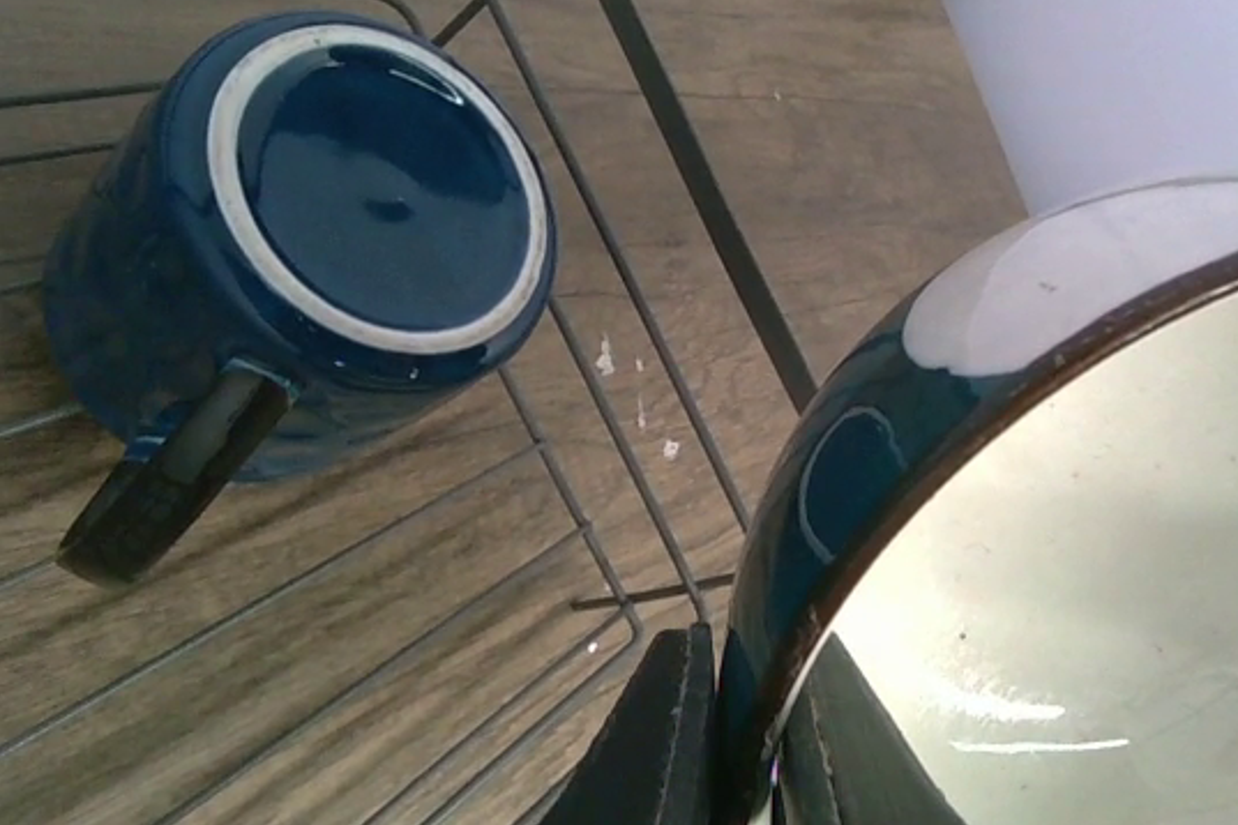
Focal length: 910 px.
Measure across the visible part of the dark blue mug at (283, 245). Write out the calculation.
Physical size ≈ 11.2 cm
Endpoints: (63, 372), (507, 118)
Size in the image = √((507 − 63)² + (372 − 118)²) = 512 px
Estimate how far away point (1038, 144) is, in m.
0.775
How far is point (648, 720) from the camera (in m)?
0.073
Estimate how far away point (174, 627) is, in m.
0.221
